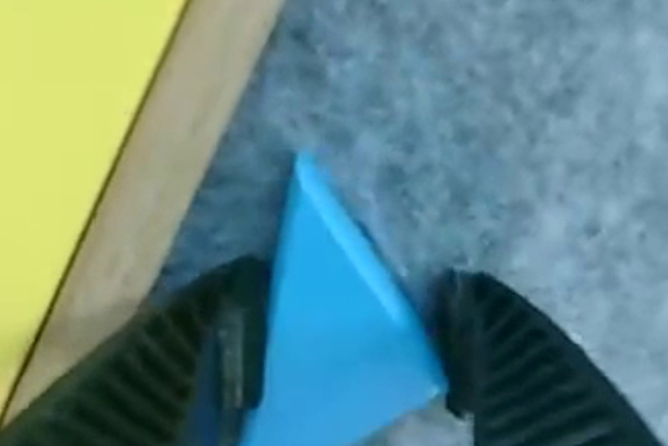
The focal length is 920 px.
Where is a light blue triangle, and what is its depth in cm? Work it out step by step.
Position in the image: (352, 365)
Edge pixels: (269, 334), (439, 367)
Size in the image = √((439 - 269)² + (367 - 334)²) = 173 px
Actual size ≈ 2.1 cm
Depth = focal length · actual size / size in the image = 920 · 2.1 / 173 = 11.2 cm
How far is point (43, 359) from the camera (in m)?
0.112
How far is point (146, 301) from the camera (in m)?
0.113
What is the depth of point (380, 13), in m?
0.114
